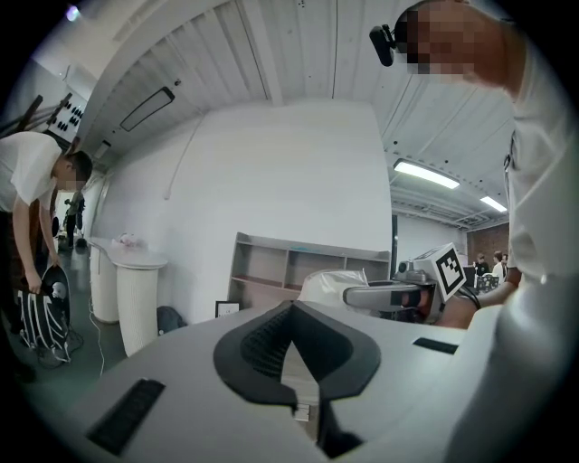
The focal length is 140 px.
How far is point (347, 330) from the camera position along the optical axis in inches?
2.24

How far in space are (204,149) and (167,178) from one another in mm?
538

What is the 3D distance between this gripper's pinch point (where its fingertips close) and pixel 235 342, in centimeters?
6.5

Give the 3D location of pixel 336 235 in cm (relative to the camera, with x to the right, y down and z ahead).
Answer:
(32.0, 3.4, 84.3)

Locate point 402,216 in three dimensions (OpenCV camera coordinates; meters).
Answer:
(3.123, -0.373, 3.053)

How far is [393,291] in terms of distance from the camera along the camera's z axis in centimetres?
14.2

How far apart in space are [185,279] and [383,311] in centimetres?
126.4

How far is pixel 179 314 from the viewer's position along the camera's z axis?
0.871m

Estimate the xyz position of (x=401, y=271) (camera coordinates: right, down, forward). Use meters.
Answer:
(0.204, 0.074, 0.196)

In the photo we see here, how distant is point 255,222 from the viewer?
933mm

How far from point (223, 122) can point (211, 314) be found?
1896mm

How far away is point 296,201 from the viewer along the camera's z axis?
0.923 metres

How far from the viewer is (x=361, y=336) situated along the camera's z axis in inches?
2.01

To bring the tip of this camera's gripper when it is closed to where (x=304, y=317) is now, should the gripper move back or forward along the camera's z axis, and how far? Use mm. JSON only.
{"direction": "back", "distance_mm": 21}

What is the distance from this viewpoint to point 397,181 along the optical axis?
2103 mm

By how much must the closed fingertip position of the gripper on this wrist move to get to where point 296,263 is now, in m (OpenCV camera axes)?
(0.051, 0.156, 0.730)

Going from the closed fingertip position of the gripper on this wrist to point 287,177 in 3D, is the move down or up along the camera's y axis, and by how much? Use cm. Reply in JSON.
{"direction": "up", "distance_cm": 44.3}

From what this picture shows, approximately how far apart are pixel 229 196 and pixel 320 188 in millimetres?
692

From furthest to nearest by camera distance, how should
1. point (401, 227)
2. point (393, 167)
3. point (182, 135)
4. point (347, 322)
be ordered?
1. point (401, 227)
2. point (393, 167)
3. point (182, 135)
4. point (347, 322)

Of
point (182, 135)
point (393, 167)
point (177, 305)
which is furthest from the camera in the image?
point (393, 167)

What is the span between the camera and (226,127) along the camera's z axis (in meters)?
1.201

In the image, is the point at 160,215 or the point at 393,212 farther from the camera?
the point at 393,212

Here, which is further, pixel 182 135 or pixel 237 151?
pixel 182 135

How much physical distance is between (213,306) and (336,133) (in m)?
1.709

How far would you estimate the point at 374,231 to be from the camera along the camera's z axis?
81.3 cm

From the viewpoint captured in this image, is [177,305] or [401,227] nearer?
[177,305]

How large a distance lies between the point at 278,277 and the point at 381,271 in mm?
632
